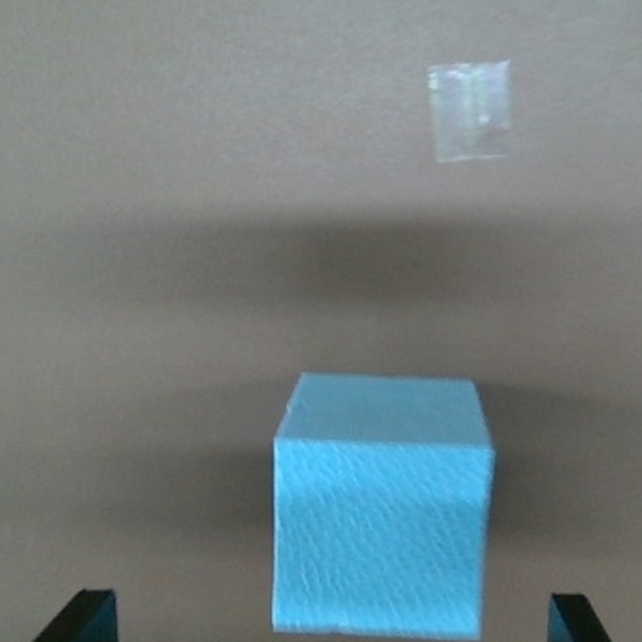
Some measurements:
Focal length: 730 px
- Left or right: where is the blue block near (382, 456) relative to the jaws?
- Right.
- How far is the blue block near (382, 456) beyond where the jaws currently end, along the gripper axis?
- 0.048 m.
